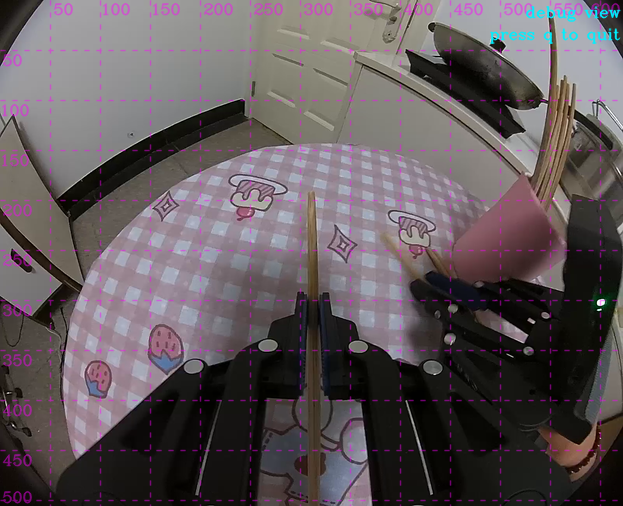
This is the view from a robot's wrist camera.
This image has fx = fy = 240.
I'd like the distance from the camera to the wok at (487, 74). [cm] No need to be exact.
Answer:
30 centimetres.
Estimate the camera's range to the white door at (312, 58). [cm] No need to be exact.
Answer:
92 centimetres.
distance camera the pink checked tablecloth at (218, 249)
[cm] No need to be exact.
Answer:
17 centimetres.
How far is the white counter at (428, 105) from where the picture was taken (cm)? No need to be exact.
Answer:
35 centimetres.
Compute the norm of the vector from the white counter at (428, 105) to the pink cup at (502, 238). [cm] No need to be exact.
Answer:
32 centimetres.
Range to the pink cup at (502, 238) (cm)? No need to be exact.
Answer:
15 centimetres.
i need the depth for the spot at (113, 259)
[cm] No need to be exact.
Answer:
14 centimetres.
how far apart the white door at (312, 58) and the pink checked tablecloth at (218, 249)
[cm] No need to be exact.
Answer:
116 centimetres.
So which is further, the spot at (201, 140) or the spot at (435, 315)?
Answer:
The spot at (201, 140).
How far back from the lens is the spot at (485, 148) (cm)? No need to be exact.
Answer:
32 centimetres.
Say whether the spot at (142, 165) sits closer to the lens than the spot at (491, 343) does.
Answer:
No.
